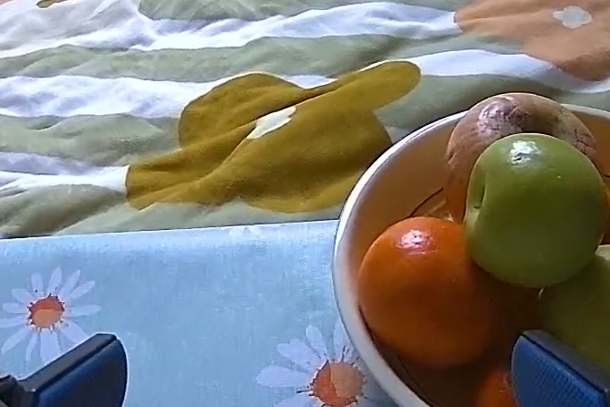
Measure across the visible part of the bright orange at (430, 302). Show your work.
Actual span ≈ 5.8 cm
Opposite edges: (386, 230), (468, 363)
Span in pixels = √((468 - 386)² + (363 - 230)²) = 156 px
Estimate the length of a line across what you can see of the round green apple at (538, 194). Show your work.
Actual span ≈ 5.2 cm
Opposite edges: (526, 287), (547, 135)
Span in pixels = √((547 - 526)² + (287 - 135)²) = 153 px
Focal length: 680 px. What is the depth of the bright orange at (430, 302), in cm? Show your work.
Depth = focal length × actual span / span in pixels = 680 × 5.8 / 156 = 25.3 cm
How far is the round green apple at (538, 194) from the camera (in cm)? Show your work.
Depth = focal length × actual span / span in pixels = 680 × 5.2 / 153 = 23.1 cm
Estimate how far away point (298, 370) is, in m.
0.275
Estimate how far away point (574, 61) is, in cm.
70.0
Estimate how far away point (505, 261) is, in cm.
22.0
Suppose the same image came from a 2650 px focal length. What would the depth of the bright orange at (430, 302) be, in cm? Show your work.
Depth = focal length × actual span / span in pixels = 2650 × 5.8 / 156 = 98.5 cm
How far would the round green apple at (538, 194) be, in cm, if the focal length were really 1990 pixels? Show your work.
Depth = focal length × actual span / span in pixels = 1990 × 5.2 / 153 = 67.6 cm
